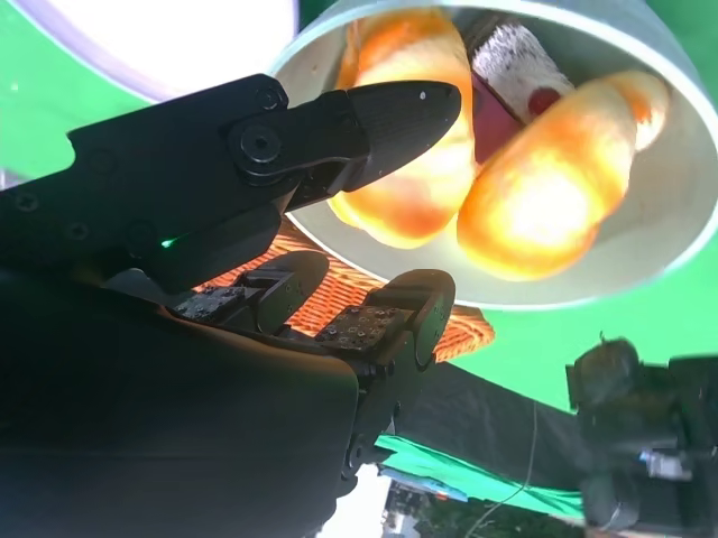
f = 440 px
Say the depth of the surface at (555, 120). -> 15.9 centimetres
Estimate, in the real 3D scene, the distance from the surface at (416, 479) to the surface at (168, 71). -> 132.0 centimetres
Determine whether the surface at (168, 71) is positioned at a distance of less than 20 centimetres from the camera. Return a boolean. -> false
